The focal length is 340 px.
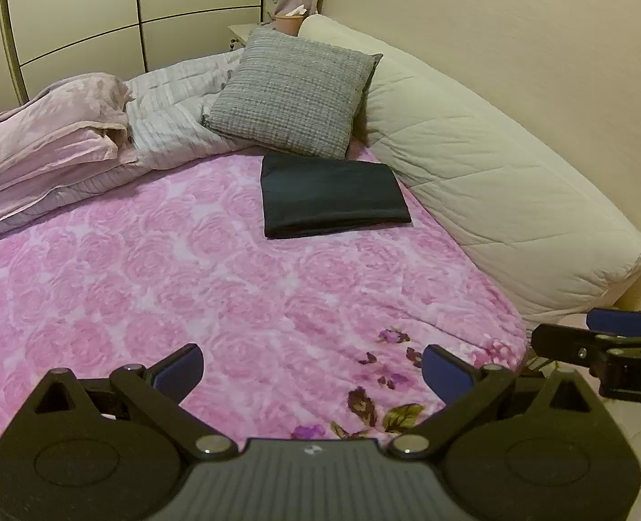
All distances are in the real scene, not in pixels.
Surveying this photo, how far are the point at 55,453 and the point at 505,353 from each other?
2.317 ft

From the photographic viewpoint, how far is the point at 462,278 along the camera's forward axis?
706 millimetres

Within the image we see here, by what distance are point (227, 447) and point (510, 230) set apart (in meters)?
0.719

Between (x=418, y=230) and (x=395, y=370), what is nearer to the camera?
(x=395, y=370)

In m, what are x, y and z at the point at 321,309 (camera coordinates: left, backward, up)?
(-0.002, -0.614, -0.090)

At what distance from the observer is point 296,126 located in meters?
0.844

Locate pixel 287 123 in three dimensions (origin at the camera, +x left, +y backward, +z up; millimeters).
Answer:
(86, -837, 360)

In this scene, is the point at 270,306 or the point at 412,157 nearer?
the point at 270,306

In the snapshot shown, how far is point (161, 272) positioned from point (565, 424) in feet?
2.222

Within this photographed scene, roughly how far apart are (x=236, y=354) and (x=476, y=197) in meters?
0.596

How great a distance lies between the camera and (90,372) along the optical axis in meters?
0.455

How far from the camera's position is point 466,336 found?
607 millimetres

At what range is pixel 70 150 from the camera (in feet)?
2.170

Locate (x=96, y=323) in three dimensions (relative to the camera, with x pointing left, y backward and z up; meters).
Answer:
(0.417, -0.520, -0.111)

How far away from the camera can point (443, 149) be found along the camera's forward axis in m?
0.753

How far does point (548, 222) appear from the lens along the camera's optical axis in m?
0.559

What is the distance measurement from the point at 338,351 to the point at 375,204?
1.224 ft

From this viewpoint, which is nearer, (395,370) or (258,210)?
(395,370)

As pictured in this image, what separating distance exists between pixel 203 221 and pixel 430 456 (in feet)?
2.428

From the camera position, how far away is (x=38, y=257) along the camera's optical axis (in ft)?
2.002

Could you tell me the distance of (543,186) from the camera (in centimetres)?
56.7
